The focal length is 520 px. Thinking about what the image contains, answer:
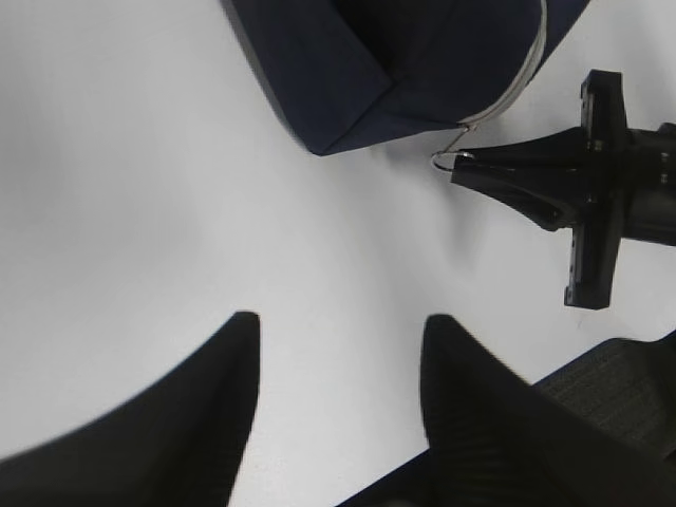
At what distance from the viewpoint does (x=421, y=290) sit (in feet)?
1.278

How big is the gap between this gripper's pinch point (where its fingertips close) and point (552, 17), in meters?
0.197

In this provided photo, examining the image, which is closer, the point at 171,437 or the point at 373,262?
the point at 171,437

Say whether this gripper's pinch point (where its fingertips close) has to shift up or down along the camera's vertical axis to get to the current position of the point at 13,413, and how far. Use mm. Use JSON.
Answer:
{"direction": "down", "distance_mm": 67}

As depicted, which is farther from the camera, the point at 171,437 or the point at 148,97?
the point at 148,97

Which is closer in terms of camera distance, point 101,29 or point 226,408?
point 226,408

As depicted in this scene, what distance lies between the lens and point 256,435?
1.095ft

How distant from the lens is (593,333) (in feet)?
1.436

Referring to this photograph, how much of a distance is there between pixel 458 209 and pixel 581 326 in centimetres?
14.6

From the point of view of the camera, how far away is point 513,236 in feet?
1.393

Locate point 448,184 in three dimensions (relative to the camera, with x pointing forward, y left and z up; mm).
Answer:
(410, -87, 41)

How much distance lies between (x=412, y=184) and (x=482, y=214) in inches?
2.57

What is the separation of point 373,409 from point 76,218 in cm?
23.0

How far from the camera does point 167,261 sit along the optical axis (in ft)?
1.082

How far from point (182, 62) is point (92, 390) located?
0.704 ft

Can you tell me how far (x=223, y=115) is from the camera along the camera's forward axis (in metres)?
0.355

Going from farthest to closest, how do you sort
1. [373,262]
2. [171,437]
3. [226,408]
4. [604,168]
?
[373,262] > [604,168] > [226,408] > [171,437]

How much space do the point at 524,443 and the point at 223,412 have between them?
50 millimetres

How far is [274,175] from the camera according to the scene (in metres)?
0.362

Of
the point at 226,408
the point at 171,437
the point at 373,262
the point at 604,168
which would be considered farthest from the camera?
the point at 373,262

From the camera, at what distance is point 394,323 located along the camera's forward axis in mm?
378

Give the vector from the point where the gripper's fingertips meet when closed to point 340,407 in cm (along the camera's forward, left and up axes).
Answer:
(23.5, 0.0, -8.5)

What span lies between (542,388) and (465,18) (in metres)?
0.310

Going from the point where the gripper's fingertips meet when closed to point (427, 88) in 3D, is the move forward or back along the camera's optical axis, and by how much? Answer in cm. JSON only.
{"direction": "forward", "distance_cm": 12.7}

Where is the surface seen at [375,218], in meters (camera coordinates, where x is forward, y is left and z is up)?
(0.384, -0.028, 0.013)

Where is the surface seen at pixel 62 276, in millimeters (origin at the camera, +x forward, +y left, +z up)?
(309, 162, -24)

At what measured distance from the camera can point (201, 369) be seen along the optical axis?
8.8 centimetres
